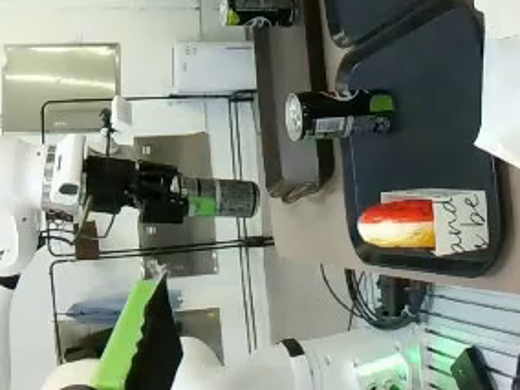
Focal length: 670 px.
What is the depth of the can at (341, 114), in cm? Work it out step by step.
Actual size ≈ 10.9 cm
Opposite edges: (286, 116), (392, 113)
Apparent size = sqrt((392 - 286)^2 + (116 - 113)^2) = 106 px
Depth = focal length * actual size / apparent size = 670 * 10.9 / 106 = 68.9 cm
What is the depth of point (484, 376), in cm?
76.9
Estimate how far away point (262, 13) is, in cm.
90.9
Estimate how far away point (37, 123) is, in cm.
366.9
